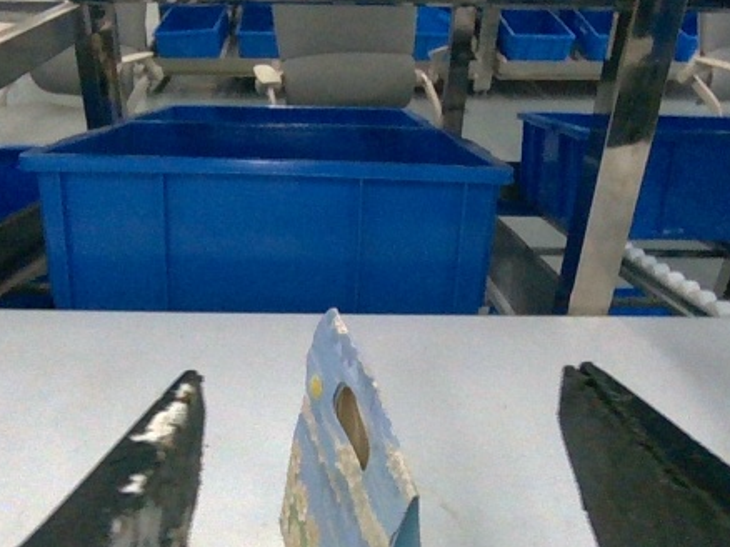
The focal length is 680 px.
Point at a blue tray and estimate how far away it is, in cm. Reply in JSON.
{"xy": [167, 214], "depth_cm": 64.0}
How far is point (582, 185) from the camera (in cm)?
58.1
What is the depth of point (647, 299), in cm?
89.1
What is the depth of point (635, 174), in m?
0.548
